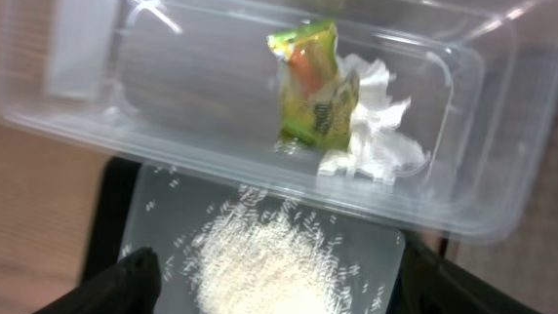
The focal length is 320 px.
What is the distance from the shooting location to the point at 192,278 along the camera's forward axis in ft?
0.967

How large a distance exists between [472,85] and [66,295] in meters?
0.279

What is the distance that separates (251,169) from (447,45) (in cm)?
18.6

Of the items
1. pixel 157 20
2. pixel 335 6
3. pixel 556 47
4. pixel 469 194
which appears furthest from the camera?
pixel 157 20

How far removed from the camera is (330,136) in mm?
239

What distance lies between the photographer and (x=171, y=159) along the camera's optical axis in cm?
18.7

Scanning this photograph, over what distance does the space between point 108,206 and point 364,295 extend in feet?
0.767

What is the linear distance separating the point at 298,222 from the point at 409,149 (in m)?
0.111

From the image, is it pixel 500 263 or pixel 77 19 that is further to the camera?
pixel 500 263

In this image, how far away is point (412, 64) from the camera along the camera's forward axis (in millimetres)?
253

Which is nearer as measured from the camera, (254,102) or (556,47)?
(556,47)

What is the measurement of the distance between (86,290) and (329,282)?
240 millimetres

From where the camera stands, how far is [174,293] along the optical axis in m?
0.298

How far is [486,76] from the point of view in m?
0.242

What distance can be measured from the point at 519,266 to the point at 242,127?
255 millimetres

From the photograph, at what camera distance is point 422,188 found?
0.260m

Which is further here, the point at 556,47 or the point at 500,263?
the point at 500,263

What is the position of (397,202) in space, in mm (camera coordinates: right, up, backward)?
(67, -26, -181)

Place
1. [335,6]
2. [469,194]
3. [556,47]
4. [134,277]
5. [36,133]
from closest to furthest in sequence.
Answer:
[134,277]
[556,47]
[469,194]
[335,6]
[36,133]

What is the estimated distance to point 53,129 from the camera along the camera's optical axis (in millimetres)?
199

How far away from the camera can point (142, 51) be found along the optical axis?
288 millimetres

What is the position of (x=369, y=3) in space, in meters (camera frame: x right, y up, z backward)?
(0.060, 0.103, -0.209)

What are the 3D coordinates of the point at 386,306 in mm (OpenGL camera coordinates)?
(92, -128, -272)
